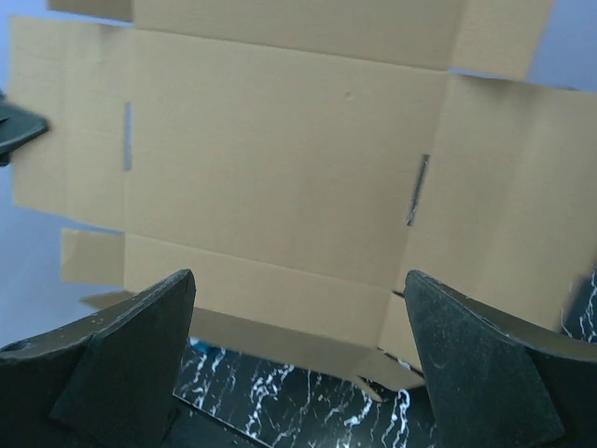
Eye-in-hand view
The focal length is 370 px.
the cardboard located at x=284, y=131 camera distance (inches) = 11.6
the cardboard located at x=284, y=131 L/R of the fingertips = left
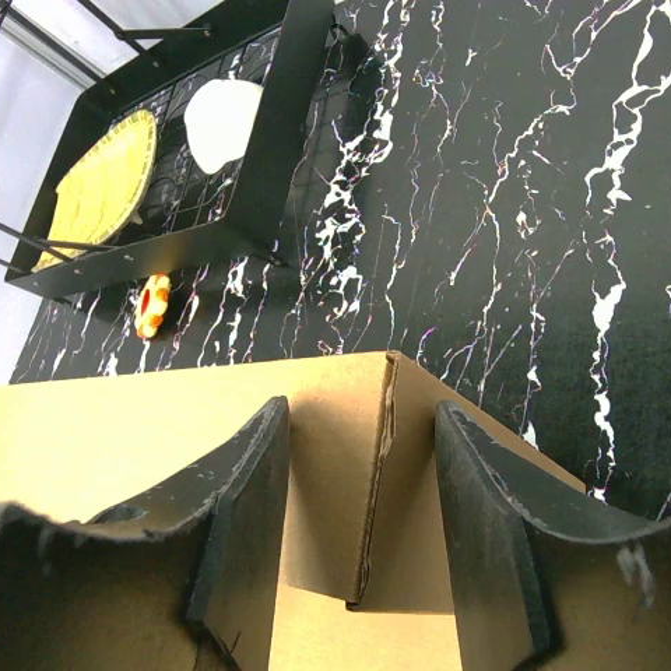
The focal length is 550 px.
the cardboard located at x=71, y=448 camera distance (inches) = 8.1
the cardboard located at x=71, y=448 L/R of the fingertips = left
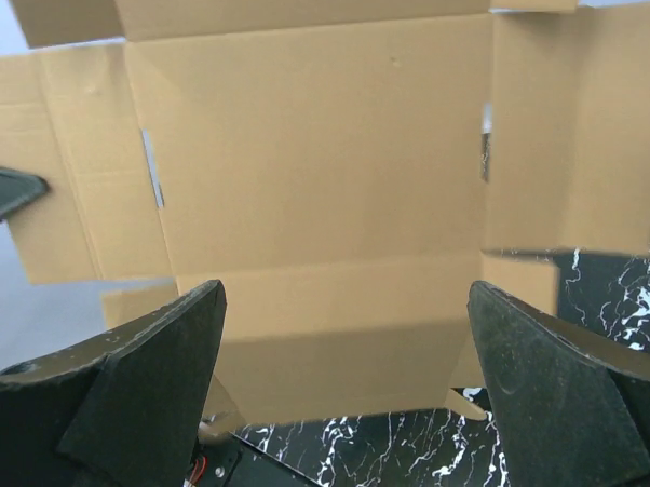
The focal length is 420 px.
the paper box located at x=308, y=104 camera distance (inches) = 12.0
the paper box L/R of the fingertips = left
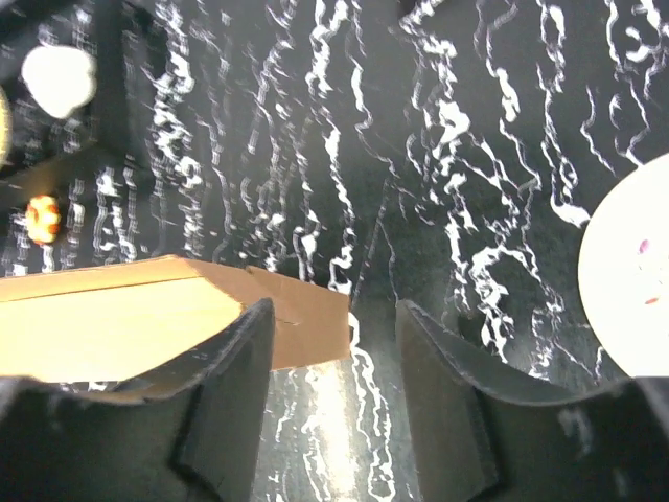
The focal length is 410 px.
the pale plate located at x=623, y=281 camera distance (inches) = 12.6
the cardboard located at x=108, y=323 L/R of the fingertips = left
